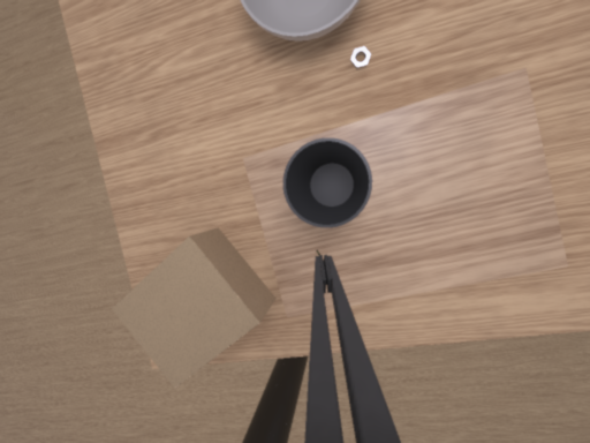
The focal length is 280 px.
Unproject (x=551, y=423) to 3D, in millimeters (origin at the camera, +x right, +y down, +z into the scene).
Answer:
(1032, 814, 1122)

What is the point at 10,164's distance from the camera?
148.1cm

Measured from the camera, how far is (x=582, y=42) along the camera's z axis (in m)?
0.287

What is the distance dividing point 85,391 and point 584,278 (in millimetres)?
2140

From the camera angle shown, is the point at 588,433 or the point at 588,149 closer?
the point at 588,149

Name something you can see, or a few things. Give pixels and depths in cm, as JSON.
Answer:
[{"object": "cup", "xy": [327, 182], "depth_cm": 34.5}, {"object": "nut", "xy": [357, 53], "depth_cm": 32.2}]

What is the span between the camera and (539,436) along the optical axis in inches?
44.69

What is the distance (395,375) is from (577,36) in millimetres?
1279

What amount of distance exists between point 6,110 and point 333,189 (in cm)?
197.6

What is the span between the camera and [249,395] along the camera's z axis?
136.6 cm

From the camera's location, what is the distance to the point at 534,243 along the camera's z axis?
0.314 meters

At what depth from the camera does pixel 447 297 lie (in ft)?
1.114

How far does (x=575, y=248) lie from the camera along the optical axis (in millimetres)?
309

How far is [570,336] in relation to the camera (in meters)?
1.073

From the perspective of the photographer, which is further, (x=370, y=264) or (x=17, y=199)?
(x=17, y=199)

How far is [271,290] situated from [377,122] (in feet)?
0.829

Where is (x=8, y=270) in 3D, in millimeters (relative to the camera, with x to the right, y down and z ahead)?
(-1610, 275, 1567)

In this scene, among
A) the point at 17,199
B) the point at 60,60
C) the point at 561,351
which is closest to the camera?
the point at 561,351
